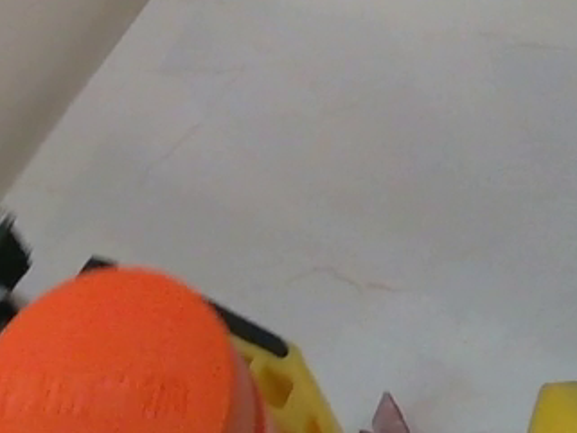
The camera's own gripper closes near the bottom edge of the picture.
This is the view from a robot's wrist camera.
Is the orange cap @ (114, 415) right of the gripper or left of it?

left

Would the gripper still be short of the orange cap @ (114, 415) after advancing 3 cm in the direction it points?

no

